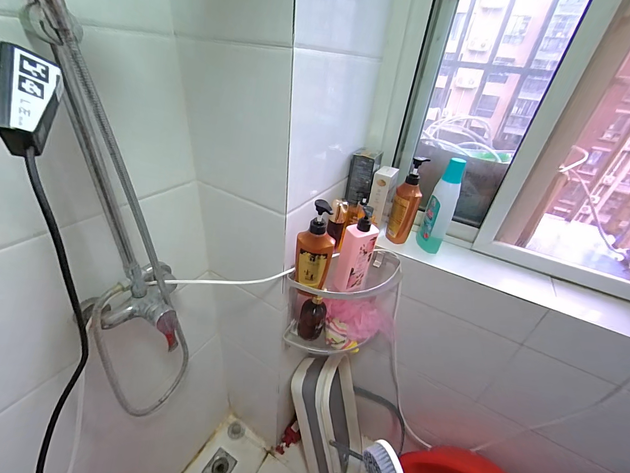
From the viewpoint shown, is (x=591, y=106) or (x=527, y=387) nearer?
(x=591, y=106)

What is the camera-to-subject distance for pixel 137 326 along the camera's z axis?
2.435 feet

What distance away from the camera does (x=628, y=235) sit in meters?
0.972

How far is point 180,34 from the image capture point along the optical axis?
545 millimetres

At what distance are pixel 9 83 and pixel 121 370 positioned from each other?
0.747 meters

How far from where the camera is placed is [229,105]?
0.576 metres

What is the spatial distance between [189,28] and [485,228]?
868 mm

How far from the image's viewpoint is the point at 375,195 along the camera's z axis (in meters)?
0.804

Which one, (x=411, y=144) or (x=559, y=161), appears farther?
(x=411, y=144)

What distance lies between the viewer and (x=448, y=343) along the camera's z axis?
0.922 m

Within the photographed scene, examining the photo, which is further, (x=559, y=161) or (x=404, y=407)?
(x=404, y=407)

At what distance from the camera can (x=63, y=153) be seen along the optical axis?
0.472m

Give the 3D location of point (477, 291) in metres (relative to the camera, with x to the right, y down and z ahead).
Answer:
(0.459, 0.156, 0.782)

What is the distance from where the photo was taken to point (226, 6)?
1.657 feet

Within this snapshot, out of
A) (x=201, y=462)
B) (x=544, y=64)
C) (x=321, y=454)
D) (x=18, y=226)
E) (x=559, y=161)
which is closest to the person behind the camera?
(x=18, y=226)

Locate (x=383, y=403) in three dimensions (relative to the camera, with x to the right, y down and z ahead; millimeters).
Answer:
(282, 684, 1140)

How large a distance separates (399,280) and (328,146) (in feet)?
1.463

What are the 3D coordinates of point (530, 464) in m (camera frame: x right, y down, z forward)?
(0.721, 0.760, 0.926)

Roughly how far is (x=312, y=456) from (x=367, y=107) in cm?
128.2

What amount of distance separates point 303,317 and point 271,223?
28.4 centimetres

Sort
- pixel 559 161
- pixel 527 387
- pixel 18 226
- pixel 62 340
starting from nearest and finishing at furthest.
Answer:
1. pixel 18 226
2. pixel 62 340
3. pixel 559 161
4. pixel 527 387

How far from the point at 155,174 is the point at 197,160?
9.9 cm

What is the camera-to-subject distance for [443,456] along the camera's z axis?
38.02 inches
